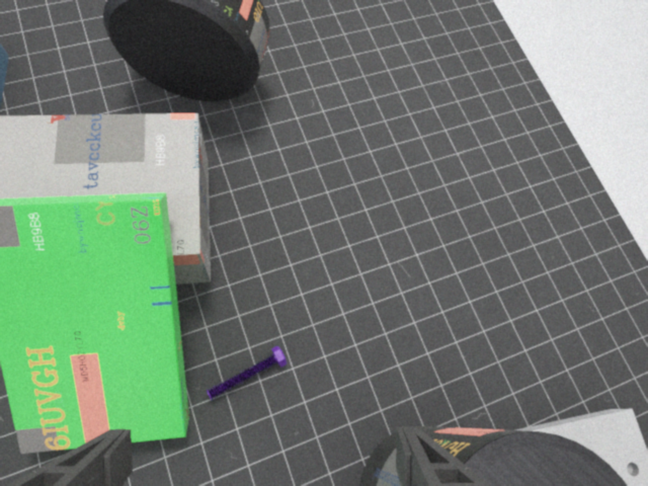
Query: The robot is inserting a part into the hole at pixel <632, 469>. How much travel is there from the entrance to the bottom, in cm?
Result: approximately 0.5 cm
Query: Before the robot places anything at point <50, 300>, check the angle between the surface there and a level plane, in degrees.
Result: approximately 36°
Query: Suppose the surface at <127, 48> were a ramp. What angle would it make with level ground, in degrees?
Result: approximately 90°
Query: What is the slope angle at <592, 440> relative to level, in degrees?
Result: approximately 0°
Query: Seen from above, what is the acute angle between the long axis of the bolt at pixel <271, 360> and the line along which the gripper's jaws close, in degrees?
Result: approximately 29°
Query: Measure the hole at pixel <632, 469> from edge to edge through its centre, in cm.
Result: approximately 0.6 cm
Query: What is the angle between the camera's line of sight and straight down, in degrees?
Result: approximately 21°
